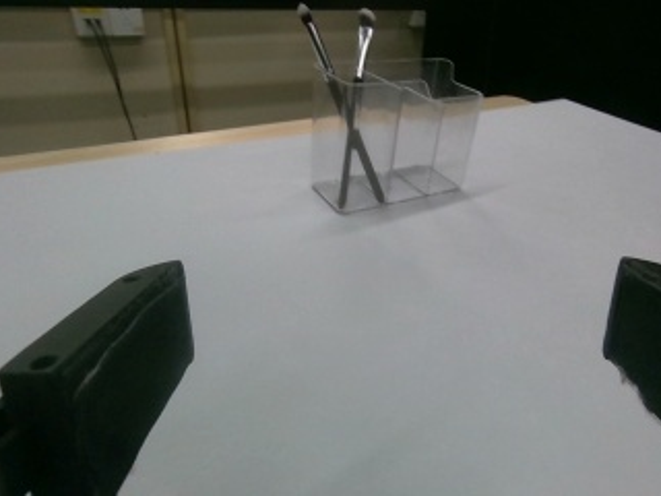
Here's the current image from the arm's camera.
Give me the depth of the spot at x=381, y=383. Report lengths in inches. Digits only.
8.7
Pick the farther one: the spot at x=362, y=249 or the spot at x=44, y=143.
spot at x=44, y=143
At what distance from the camera does the spot at x=459, y=100 appear? Report lengths in inches. Digits only.
13.4
How far are the spot at x=44, y=143 and the spot at x=381, y=383 from each other? Report lengths in inches. Digits only.
57.1
